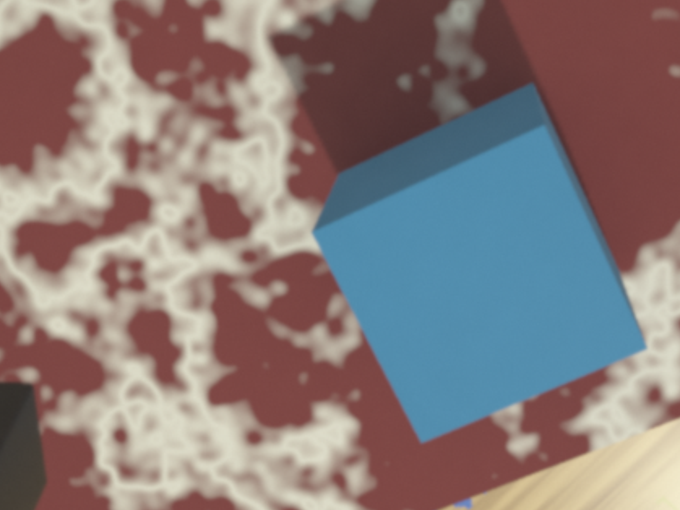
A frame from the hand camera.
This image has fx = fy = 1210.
nearest pick (the cube at pixel [476, 265], point [281, 172]): the cube at pixel [476, 265]
point [93, 36] depth: 193 mm
closer: point [523, 119] or point [153, 17]: point [523, 119]
point [664, 187] depth estimate: 190 mm
depth of point [438, 30]: 186 mm
estimated 3D distance, point [438, 30] to the cube at pixel [476, 265]: 44 mm
